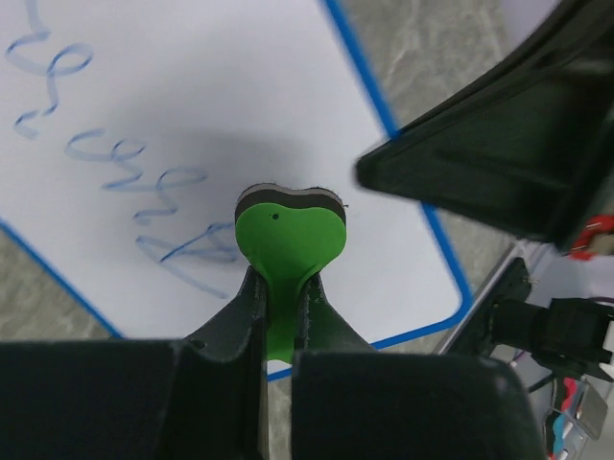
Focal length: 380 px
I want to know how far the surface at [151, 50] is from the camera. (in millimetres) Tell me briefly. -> About 158 mm.
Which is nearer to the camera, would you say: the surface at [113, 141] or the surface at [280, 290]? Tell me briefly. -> The surface at [280, 290] is the nearer one.
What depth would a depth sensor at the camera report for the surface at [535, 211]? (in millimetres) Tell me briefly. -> Its depth is about 143 mm.
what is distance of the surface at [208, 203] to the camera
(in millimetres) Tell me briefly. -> Close to 192 mm.
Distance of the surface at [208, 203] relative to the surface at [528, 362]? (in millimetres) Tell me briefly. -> approx 623 mm
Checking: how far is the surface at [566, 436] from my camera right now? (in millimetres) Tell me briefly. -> Its depth is about 691 mm.
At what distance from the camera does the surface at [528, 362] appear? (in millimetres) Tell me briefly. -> Looks like 603 mm.
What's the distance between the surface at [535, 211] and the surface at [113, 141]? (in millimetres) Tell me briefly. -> Around 186 mm, point to point.
